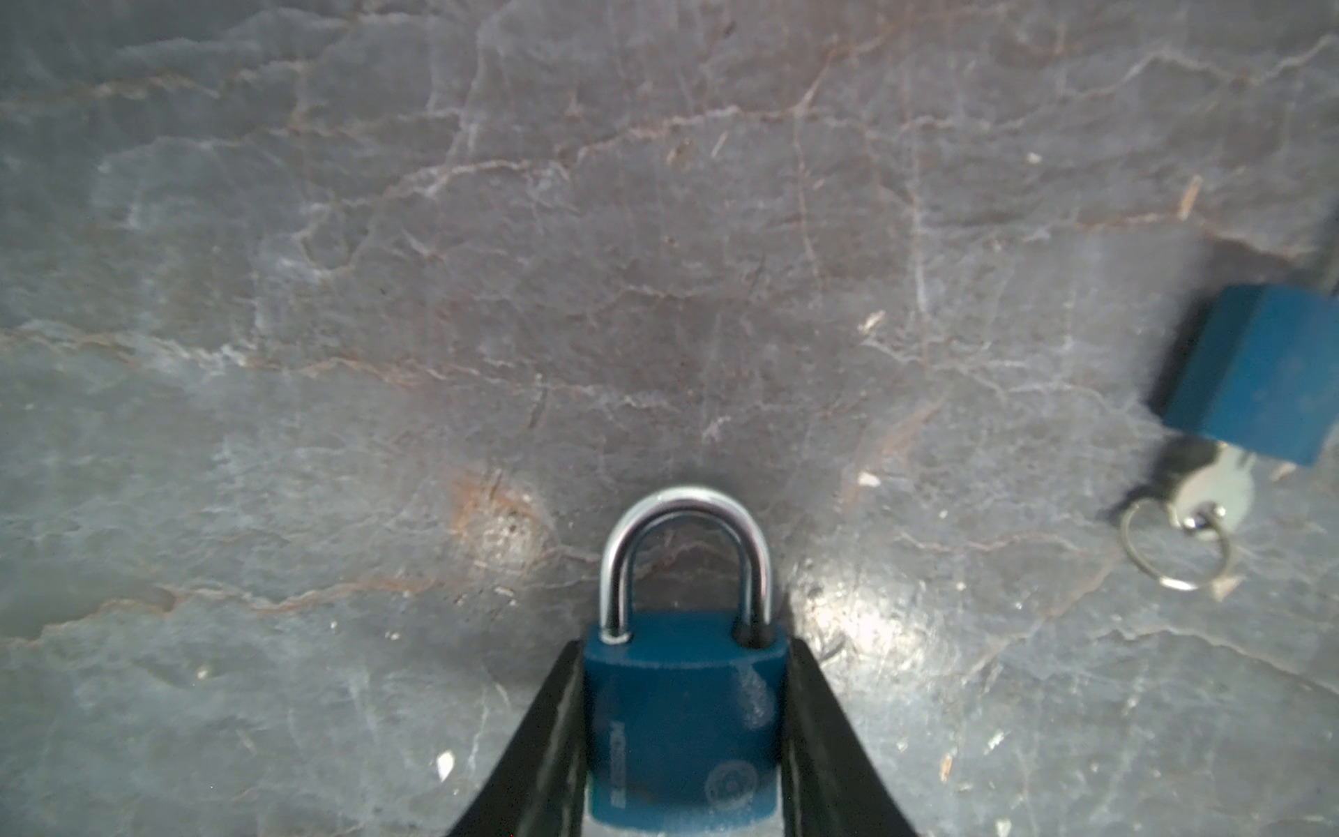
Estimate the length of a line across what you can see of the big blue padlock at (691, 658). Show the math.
Real size ≈ 3.6 cm
Opposite edges: (584, 658), (786, 658)
Apparent size = 786 − 584 = 202 px
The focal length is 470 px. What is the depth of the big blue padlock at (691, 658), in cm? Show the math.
Depth = focal length × real size ÷ apparent size = 470 × 3.6 ÷ 202 = 8.4 cm
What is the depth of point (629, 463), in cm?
8.9
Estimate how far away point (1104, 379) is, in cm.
8.6
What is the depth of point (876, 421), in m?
0.09
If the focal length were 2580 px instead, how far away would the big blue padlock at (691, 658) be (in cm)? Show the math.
Depth = focal length × real size ÷ apparent size = 2580 × 3.6 ÷ 202 = 46.0 cm
